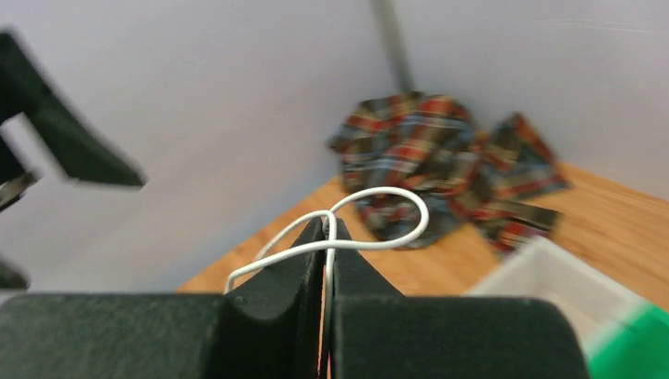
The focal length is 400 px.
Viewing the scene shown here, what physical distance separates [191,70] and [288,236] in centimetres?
33.8

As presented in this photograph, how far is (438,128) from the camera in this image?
709mm

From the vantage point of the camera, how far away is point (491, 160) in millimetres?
647

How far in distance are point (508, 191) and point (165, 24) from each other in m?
0.59

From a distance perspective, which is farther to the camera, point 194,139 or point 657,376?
point 194,139

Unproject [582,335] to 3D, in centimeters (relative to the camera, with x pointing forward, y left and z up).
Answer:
(43.9, -27.5, -16.2)

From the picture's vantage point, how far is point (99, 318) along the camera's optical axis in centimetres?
3.4

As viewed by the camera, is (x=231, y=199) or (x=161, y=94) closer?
(x=161, y=94)

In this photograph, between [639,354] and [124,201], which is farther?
[124,201]

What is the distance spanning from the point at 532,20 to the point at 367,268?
56.0 centimetres

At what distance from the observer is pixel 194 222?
76.8 cm

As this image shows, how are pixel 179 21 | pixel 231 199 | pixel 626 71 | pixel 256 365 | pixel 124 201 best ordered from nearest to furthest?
1. pixel 256 365
2. pixel 626 71
3. pixel 179 21
4. pixel 124 201
5. pixel 231 199

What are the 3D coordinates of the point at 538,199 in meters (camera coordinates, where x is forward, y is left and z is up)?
(0.599, -0.310, -0.016)

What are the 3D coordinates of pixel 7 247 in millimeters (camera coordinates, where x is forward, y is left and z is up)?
(636, 511, -90)

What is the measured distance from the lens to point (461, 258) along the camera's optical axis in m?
0.57

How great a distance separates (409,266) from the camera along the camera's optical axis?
596 mm

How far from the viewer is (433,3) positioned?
66.5 cm

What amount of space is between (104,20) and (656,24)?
697 millimetres

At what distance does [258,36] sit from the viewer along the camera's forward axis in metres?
0.69

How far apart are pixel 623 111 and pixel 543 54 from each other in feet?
0.42

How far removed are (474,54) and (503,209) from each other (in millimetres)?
266

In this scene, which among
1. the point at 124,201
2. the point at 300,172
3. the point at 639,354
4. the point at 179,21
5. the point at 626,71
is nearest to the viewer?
the point at 639,354

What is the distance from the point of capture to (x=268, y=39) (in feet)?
2.28
